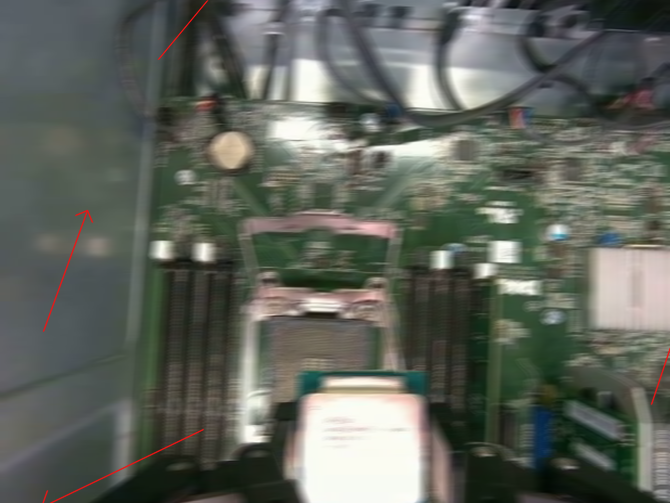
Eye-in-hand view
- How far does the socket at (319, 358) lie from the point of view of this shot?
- roughly 21.7 cm
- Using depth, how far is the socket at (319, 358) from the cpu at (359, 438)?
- roughly 8.0 cm
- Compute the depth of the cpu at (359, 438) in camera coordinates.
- roughly 14.0 cm
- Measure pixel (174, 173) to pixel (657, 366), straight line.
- roughly 27.5 cm
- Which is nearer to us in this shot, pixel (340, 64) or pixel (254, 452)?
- pixel (254, 452)
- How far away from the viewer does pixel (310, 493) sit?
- roughly 13.7 cm
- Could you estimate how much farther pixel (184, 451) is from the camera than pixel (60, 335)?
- roughly 5.7 cm
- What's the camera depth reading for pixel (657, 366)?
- roughly 22.1 cm
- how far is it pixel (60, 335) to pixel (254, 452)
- roughly 10.1 cm
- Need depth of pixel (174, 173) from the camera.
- roughly 22.9 cm
